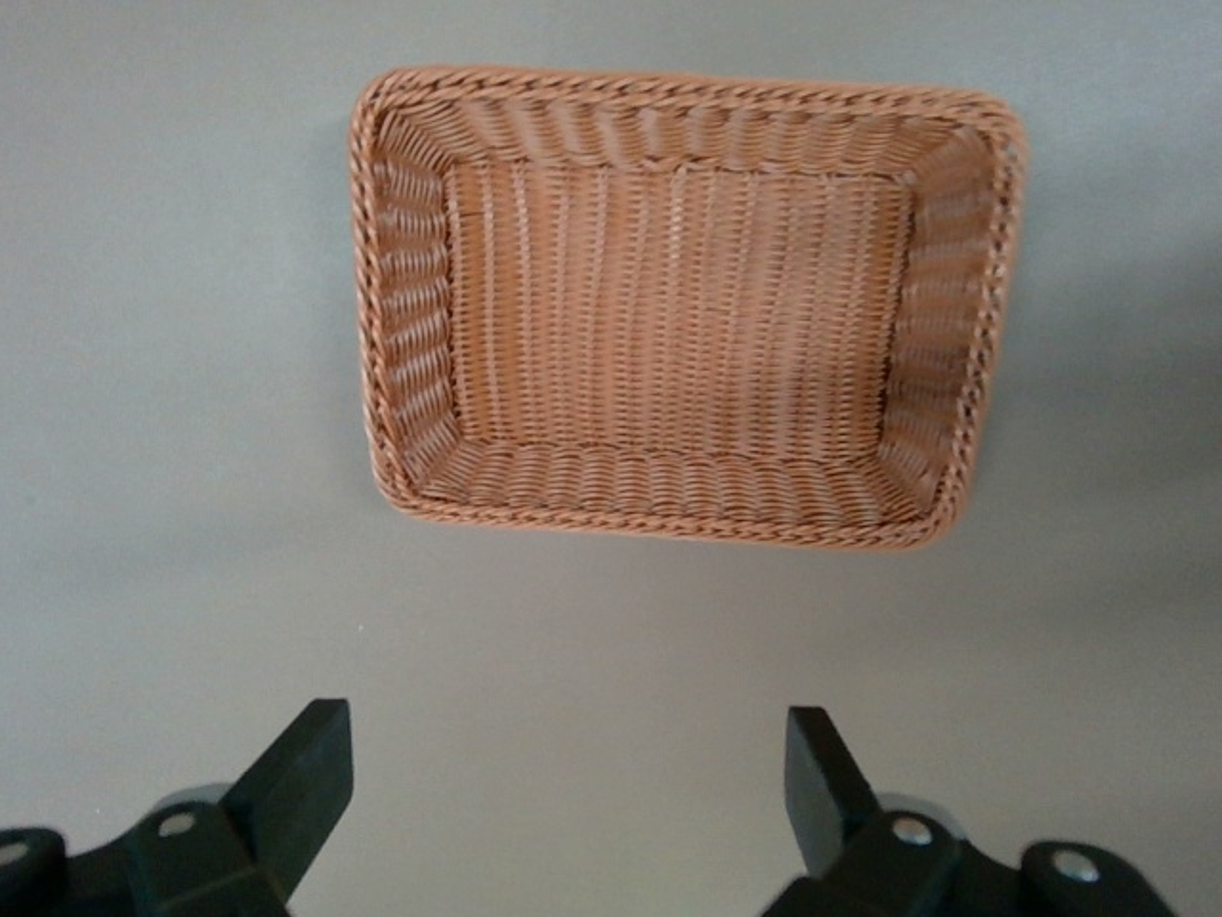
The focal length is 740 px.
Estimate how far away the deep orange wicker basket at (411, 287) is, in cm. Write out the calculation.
True span ≈ 34.4 cm
Opposite edges: (357, 291), (999, 324)
Span in the image = √((999 - 357)² + (324 - 291)²) = 643 px
Distance = focal length · true span / span in the image = 740 · 34.4 / 643 = 39.6 cm
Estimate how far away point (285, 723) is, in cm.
57.1
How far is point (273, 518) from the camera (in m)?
0.517
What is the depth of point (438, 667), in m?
0.548
